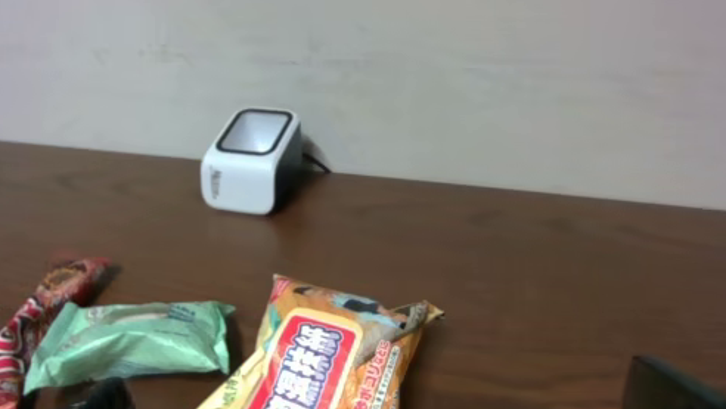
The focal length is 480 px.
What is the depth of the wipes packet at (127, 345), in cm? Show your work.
Physical size ~ 4.7 cm
Endpoints: (123, 306), (131, 375)
Size in pixels = sqrt((131 - 123)**2 + (375 - 306)**2) = 69 px
Depth = focal length * physical size / size in pixels = 480 * 4.7 / 69 = 32.7 cm
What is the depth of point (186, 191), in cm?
57.0
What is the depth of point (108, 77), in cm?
62.8
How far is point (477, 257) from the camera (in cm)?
45.5
